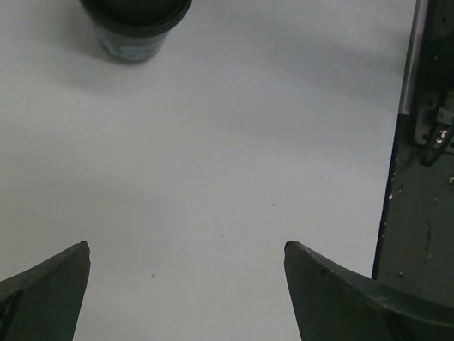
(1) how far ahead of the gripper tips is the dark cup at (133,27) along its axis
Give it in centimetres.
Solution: approximately 15.6 centimetres
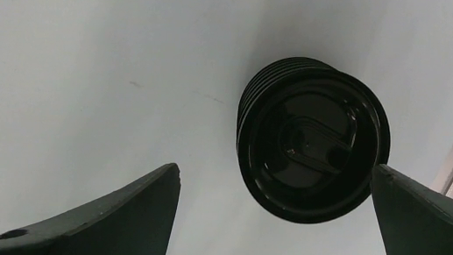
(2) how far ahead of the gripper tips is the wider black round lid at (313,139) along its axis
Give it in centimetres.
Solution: approximately 4.4 centimetres
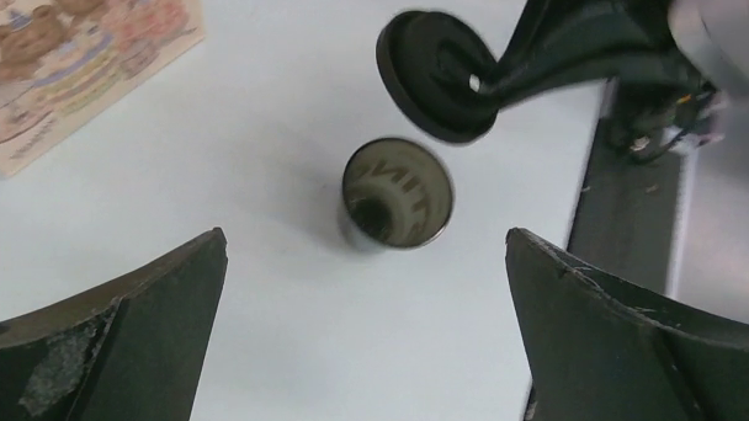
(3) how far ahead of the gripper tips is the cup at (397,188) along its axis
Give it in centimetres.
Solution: approximately 19.5 centimetres
